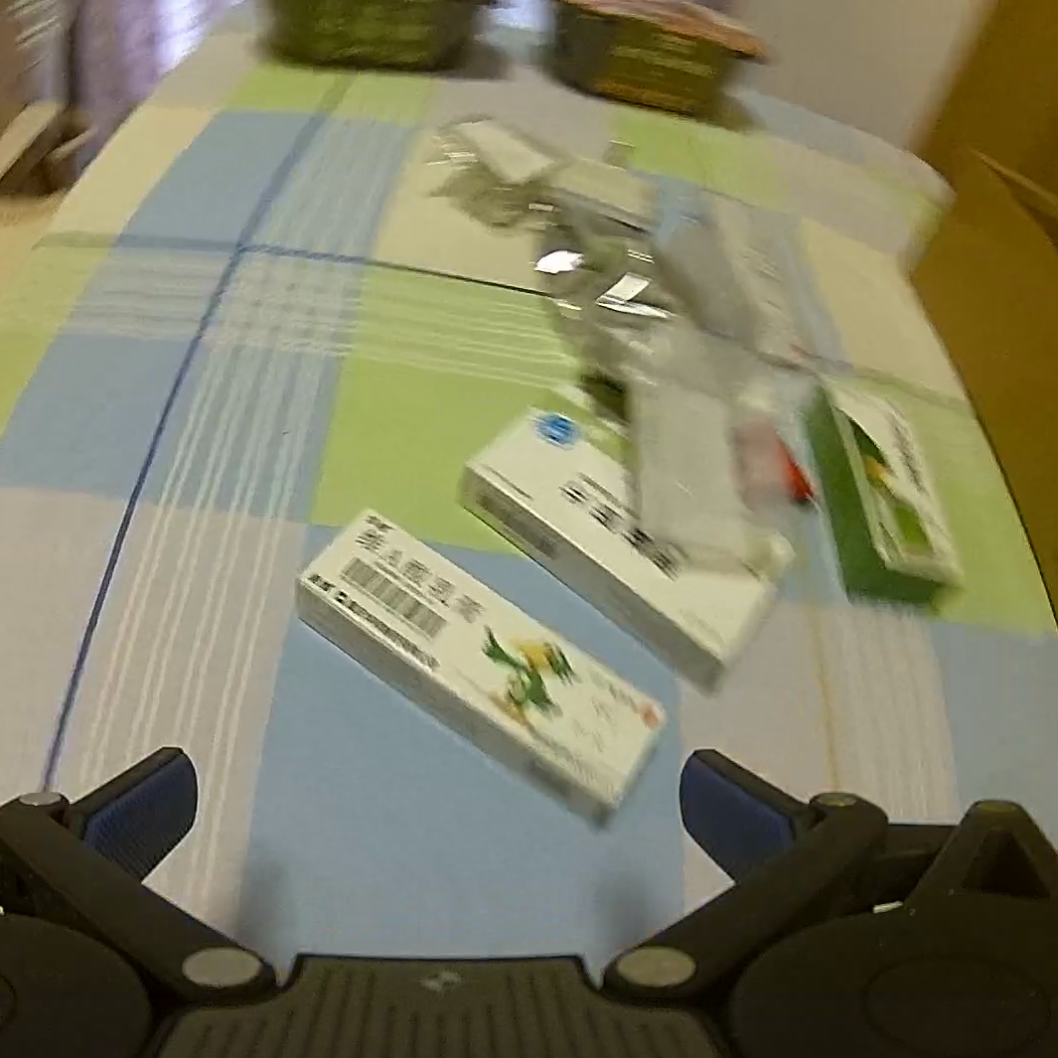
<question>If arms enter from the left and right edges of the photo and the nearer arm always does the grasp, should the right arm take the cardboard box at (1010, 294)?</question>
<answer>yes</answer>
<question>Suppose the cardboard box at (1010, 294) gets flicked horizontally so it crosses the whole picture before leaving. Does it go right or left?</question>
<answer>left</answer>
